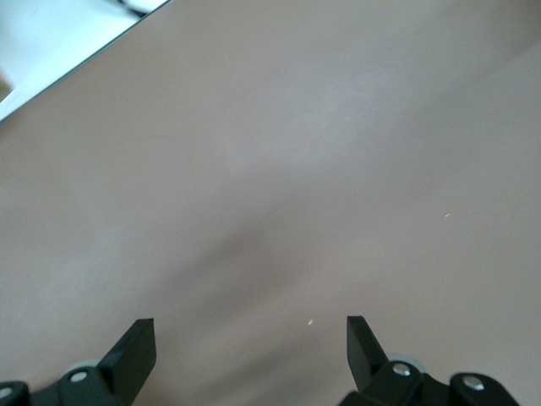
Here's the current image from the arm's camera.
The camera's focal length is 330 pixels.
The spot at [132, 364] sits 0.12 m from the camera.
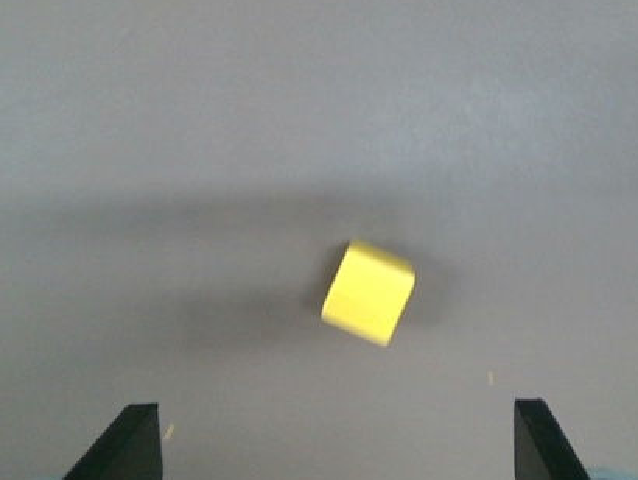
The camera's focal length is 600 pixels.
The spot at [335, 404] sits 0.46 m from the camera.
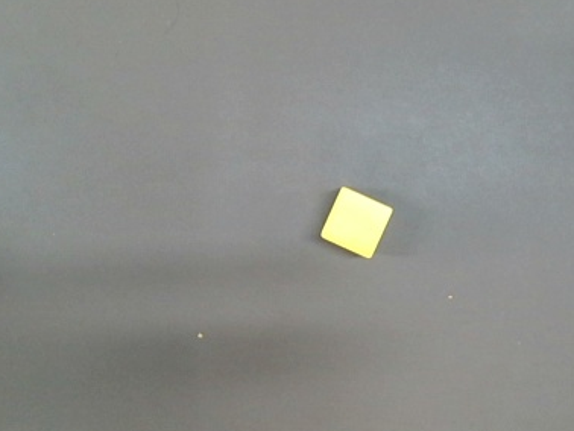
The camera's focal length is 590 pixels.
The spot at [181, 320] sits 0.58 m from the camera.
